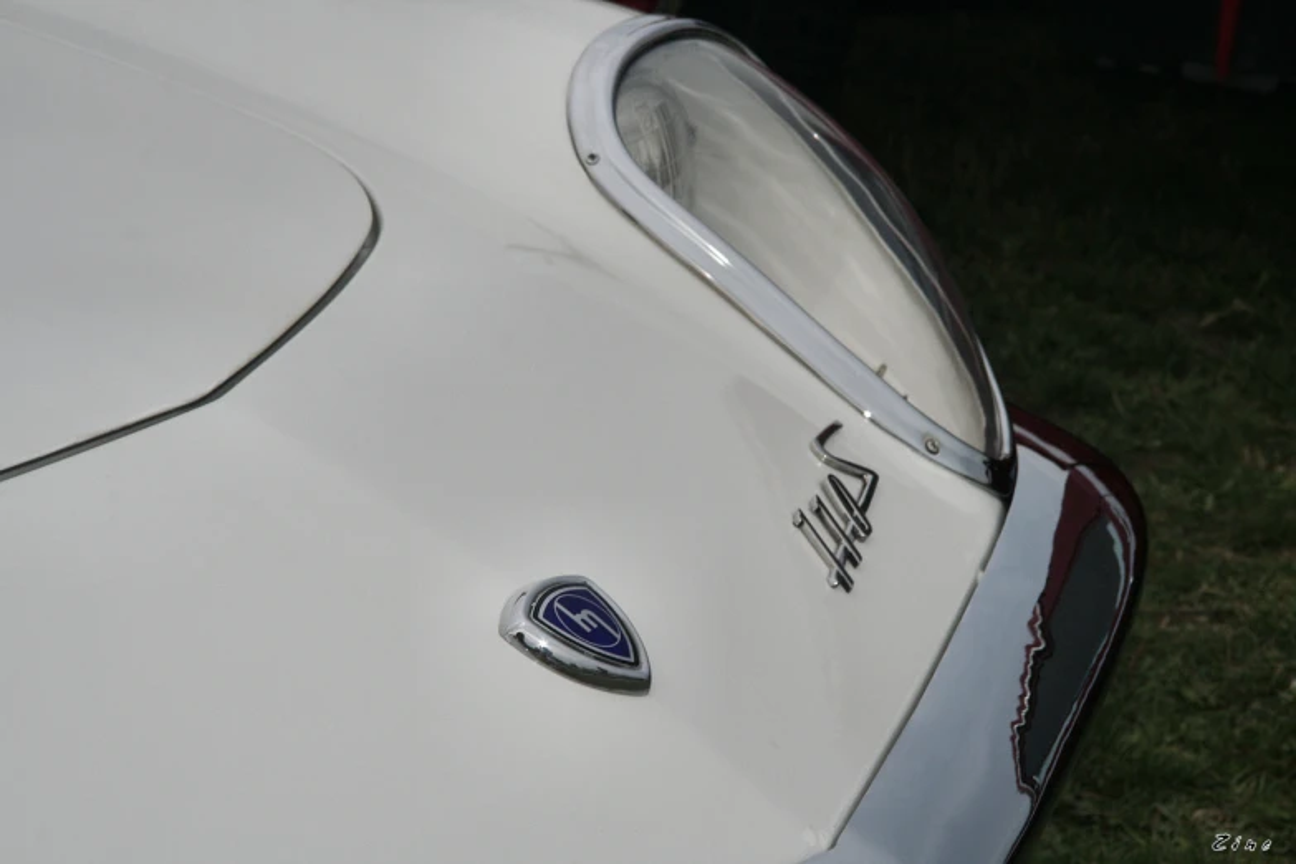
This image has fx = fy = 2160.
Between the clear headlight cover and the metal letter emblem at (x=838, y=513), the greater distance from the camera belongs to the clear headlight cover.
